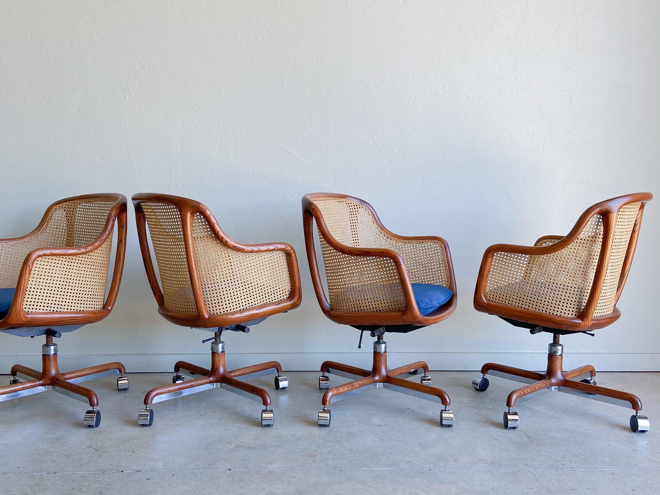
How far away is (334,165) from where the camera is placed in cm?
328

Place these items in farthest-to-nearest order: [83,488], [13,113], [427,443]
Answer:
[13,113] > [427,443] > [83,488]

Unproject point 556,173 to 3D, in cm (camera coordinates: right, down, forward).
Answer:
(125, -41, 334)

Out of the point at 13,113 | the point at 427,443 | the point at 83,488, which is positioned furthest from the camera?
the point at 13,113

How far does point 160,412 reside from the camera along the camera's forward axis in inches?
104

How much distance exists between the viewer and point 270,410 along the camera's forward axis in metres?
2.48

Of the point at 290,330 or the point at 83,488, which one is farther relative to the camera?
the point at 290,330

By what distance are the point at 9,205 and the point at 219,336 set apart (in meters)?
1.45

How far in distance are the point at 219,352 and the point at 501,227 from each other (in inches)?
66.4

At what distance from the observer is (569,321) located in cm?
246

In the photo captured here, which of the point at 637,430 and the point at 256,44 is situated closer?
the point at 637,430

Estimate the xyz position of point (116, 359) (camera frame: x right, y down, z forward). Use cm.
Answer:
(-119, 62, 327)

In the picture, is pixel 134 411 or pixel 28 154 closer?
pixel 134 411

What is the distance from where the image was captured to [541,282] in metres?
2.56

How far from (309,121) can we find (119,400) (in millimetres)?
1732

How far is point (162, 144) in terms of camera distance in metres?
3.22

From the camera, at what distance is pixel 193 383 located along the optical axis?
8.66 ft

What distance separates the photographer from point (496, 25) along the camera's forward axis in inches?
128

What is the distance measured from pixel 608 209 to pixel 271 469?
1.60 metres

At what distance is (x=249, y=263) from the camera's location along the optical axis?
2.56 metres

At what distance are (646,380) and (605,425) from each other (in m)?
0.89

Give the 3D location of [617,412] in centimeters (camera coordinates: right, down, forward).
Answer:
(127, 73, 269)

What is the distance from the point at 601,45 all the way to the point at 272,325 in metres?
2.35
